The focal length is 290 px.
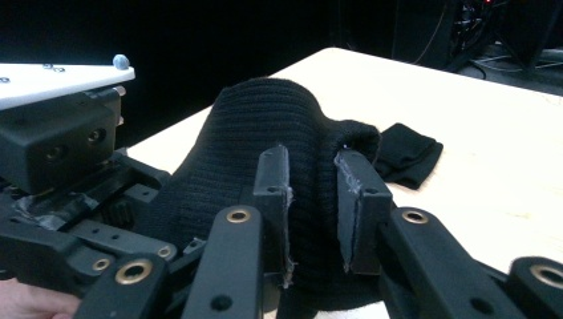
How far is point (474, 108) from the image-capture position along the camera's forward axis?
0.421 m

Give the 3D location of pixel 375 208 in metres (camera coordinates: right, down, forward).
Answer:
(0.024, 0.013, 0.075)

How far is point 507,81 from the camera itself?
5.046 ft

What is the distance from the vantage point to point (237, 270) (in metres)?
0.051

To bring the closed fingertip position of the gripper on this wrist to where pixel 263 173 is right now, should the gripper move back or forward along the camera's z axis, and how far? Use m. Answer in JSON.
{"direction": "back", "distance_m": 0.030}

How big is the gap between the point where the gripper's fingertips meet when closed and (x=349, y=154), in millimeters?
21

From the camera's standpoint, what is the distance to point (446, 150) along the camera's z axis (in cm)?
36.2

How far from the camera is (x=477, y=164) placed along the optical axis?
1.109ft

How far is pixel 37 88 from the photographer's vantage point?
12.2 centimetres

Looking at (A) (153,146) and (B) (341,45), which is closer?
(A) (153,146)

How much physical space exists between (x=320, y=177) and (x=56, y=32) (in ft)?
2.636

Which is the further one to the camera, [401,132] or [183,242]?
[401,132]

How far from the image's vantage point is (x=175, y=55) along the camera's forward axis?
87.1 cm

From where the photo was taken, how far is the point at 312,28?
1396mm

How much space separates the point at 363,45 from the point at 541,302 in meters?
1.633

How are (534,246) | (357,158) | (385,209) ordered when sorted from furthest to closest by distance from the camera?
(534,246)
(357,158)
(385,209)

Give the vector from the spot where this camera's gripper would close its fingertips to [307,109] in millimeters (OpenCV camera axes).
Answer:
(1, -26, 0)

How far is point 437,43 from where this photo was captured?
140.0 centimetres

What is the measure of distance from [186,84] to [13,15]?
0.422 metres

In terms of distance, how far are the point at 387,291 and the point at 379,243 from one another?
0.011 metres

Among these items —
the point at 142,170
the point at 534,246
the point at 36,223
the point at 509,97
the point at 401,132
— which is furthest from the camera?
the point at 509,97

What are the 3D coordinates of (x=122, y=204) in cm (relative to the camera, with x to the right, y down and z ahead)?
(-8.1, 2.3, 14.8)

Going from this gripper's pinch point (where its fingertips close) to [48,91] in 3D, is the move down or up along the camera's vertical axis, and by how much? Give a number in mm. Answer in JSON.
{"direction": "up", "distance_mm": 36}

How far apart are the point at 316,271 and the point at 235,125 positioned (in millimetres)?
59

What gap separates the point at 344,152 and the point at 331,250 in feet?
0.110

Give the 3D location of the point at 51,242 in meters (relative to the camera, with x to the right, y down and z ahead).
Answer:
(-0.087, 0.032, 0.109)

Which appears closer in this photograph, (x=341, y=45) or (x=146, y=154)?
(x=146, y=154)
